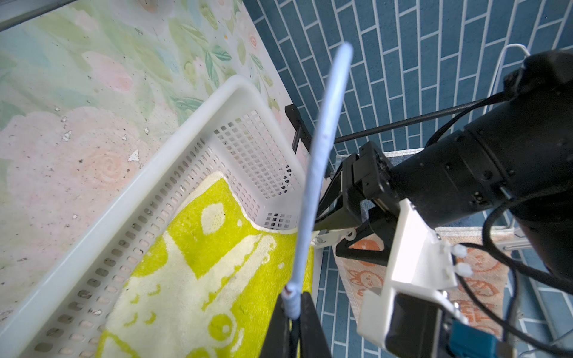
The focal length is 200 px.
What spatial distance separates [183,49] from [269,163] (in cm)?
20.5

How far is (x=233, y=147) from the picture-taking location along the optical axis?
0.335 meters

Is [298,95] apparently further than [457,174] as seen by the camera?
Yes

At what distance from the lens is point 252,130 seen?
31.2cm

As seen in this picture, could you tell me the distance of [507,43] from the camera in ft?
1.436

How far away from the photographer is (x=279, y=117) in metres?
0.539

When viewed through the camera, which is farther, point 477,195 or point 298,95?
point 298,95

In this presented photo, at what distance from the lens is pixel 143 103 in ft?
0.812

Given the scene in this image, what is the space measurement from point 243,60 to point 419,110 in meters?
0.513

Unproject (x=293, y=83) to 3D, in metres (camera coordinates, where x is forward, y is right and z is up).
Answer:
(0.621, 0.014, 0.294)

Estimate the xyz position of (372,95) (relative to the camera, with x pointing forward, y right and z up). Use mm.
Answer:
(592, 244, 248)

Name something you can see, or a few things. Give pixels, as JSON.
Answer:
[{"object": "blue hanger", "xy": [322, 149]}]

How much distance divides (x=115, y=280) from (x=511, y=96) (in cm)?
35.9

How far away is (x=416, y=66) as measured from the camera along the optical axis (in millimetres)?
510

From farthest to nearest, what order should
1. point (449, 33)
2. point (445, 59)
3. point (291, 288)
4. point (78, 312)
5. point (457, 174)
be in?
point (445, 59) > point (449, 33) > point (78, 312) > point (457, 174) > point (291, 288)

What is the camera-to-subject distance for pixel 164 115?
0.881 feet

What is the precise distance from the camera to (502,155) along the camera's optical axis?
12.4cm

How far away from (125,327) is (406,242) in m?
0.261
